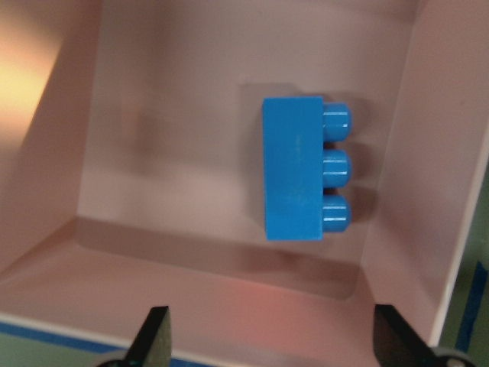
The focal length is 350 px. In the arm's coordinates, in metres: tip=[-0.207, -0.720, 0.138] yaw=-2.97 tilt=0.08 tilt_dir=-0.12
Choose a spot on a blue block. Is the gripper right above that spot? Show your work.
Blue block: pixel (299, 170)
Spot straight below the gripper: (273, 242)
Gap right in the image ≈ 0.018 m
Gap up in the image ≈ 0.061 m
Image right, in the arm's axes = (cos(yaw), sin(yaw)) = (cos(-2.97), sin(-2.97)) = (-0.985, -0.171)
Image up, in the arm's axes = (-sin(yaw), cos(yaw)) = (0.171, -0.985)
Move = gap right × image right + gap up × image up = 0.018 × (-0.985, -0.171) + 0.061 × (0.171, -0.985) = (-0.007, -0.063) m
Goal = tip + move = (-0.207, -0.720) + (-0.007, -0.063) = (-0.214, -0.783) m
Length of the move = √((-0.007)² + (-0.063)²) = 0.063 m
Lined up (within 0.02 m)? 0.063 ≥ 0.02, so no
